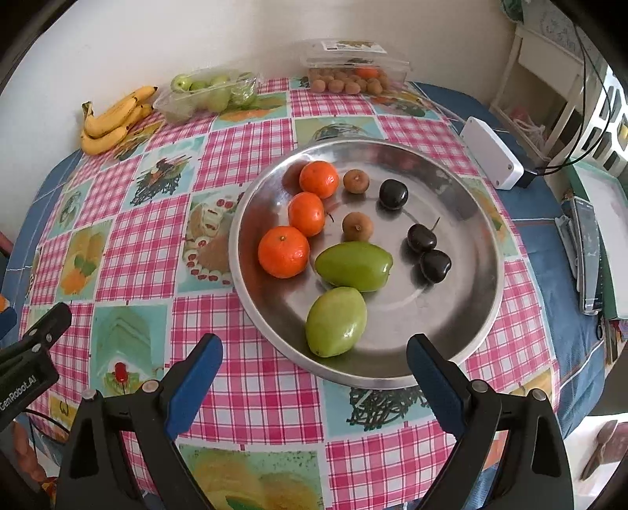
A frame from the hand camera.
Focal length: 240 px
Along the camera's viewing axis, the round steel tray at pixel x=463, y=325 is 0.160m out.
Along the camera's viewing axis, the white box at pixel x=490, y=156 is 0.236m out.
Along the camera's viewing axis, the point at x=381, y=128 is 0.282m out.
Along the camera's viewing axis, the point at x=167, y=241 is 0.218m out.
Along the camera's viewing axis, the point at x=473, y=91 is 0.375m out.
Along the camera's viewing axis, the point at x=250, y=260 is 0.181m out.
